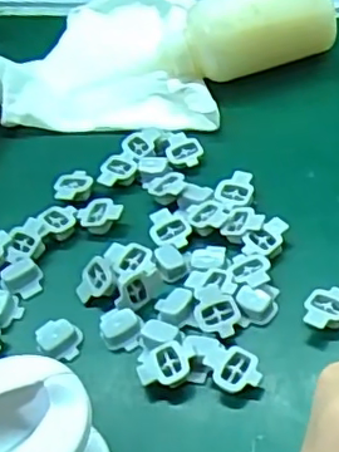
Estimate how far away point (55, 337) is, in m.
0.354
